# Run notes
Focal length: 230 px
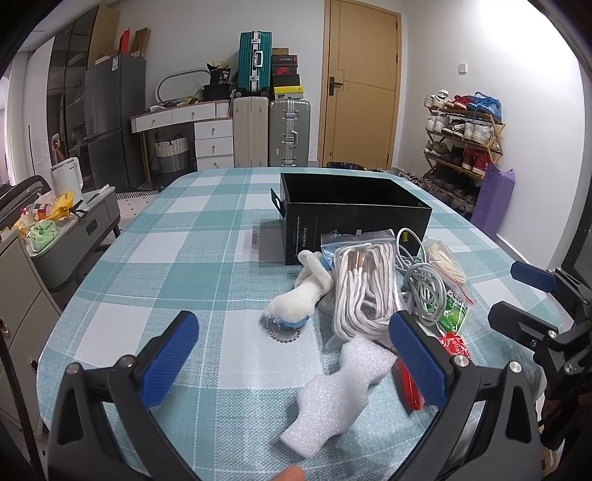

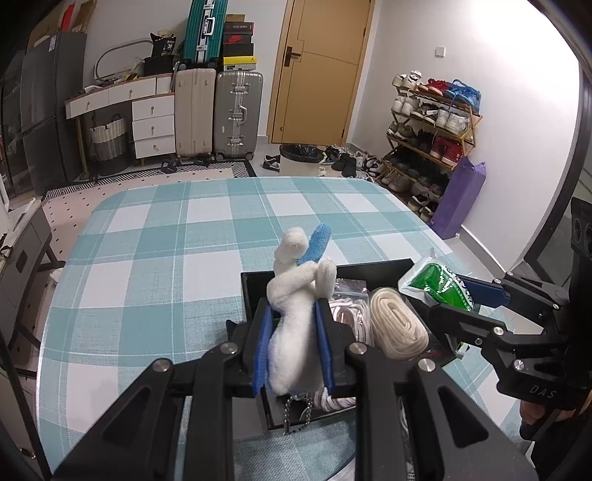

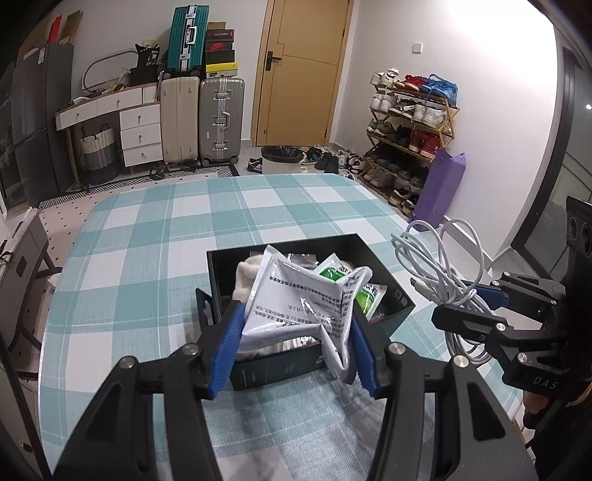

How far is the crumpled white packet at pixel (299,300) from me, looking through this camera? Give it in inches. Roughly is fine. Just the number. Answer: 5
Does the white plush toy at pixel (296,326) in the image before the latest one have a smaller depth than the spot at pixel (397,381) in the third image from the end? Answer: yep
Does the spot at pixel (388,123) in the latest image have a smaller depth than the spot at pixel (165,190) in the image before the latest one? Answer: nope
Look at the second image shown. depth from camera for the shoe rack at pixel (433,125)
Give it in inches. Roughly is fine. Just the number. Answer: 44
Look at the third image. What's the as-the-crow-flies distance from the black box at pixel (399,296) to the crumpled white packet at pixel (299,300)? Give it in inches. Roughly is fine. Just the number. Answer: 5
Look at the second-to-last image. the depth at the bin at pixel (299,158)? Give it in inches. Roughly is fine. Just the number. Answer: 44
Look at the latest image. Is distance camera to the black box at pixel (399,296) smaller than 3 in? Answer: nope
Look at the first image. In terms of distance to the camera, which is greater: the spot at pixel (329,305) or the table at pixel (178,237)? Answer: table at pixel (178,237)
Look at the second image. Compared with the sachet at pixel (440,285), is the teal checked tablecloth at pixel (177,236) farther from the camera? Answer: yep
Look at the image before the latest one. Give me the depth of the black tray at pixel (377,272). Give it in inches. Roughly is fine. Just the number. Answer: 9
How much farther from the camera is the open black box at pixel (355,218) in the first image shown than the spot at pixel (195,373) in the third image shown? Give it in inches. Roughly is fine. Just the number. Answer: 6
